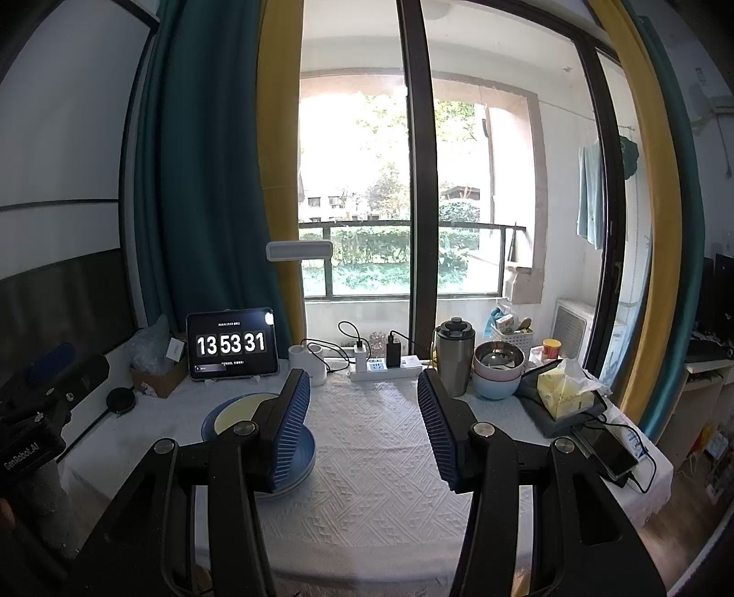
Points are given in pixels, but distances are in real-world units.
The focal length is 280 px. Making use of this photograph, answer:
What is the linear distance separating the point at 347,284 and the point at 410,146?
1.630 meters

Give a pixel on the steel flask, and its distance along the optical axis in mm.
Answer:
(453,356), 567 mm

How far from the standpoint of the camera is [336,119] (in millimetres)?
1816

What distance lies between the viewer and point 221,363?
648mm

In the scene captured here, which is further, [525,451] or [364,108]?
[364,108]

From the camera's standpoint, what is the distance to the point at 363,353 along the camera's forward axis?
0.675m

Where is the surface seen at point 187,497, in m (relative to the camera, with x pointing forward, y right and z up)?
(0.053, -0.049, -0.055)

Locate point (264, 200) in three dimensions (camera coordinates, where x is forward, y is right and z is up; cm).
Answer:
(61.6, -23.5, 23.7)

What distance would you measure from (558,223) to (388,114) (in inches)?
67.11

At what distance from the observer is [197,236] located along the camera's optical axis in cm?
63.6

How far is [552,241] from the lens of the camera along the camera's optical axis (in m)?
2.038

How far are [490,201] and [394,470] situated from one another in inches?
88.85

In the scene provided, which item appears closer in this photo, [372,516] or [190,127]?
[372,516]

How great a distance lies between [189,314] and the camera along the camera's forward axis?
64.9 centimetres

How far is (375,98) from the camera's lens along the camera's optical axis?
1.746m

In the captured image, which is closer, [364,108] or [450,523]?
[450,523]

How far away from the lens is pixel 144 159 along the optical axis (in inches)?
20.32

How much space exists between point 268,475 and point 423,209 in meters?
0.776
